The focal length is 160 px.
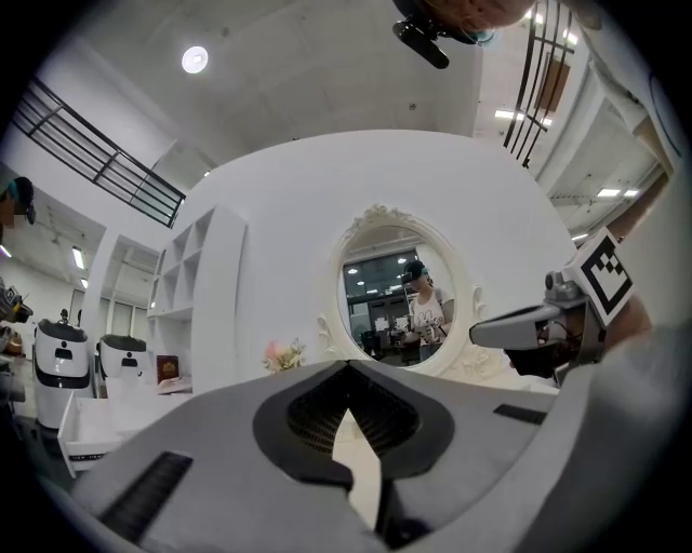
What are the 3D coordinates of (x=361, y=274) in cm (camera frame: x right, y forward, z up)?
(6.4, 68.1, 0.5)

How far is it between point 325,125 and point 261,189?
3.47 m

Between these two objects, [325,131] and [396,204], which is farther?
[325,131]

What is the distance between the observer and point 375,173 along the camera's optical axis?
0.82 metres

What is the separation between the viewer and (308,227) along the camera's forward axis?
0.84 meters

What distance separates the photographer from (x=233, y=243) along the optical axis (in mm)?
884

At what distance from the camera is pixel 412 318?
57.2 centimetres

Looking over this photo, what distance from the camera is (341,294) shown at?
0.68 metres

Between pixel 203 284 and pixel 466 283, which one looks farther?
pixel 203 284

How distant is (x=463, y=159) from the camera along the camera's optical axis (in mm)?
693

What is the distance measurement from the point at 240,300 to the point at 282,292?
300mm

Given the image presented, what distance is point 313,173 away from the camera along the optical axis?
994 millimetres

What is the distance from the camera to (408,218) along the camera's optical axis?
641mm

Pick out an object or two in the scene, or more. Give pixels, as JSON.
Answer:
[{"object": "mirror", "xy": [402, 308]}]

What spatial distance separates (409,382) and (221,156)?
499.1 cm

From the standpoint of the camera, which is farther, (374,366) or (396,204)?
(396,204)

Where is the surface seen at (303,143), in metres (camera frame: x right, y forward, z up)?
(-0.394, 1.219, 1.217)

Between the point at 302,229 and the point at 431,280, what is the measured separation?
681 mm
